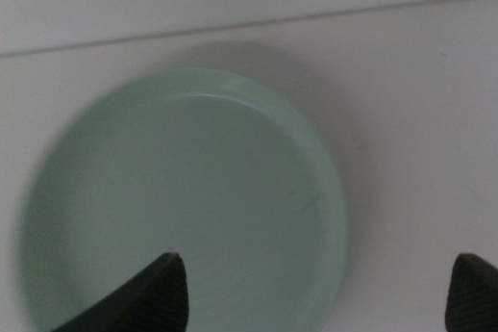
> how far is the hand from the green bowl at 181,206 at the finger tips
160 mm.
